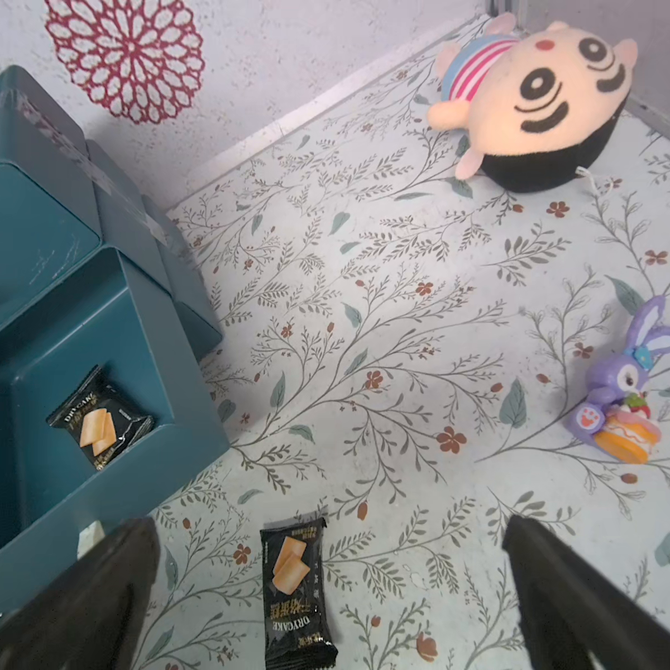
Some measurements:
In which direction and by how much should the end effector translate sideways to align with the black cookie packet near (x=298, y=647) (centimeters)? Just the number. Use signs: + is right.
Answer:
-2.1
How far does the TCP still need to travel forward to reach the level of the drawer near (x=5, y=240) (centimeters)? Just the number.
Answer:
18.0
Shift the hand to face the drawer near (x=5, y=240): how much over and up or down (centimeters)? Just the number. Use signs: + is right and up.
Answer:
(-21.6, 2.6)
Estimate how much forward motion is left before the fingertips draw level with the black cookie packet near (x=298, y=647). Measure in centimeters. Just the number.
Answer:
6.6
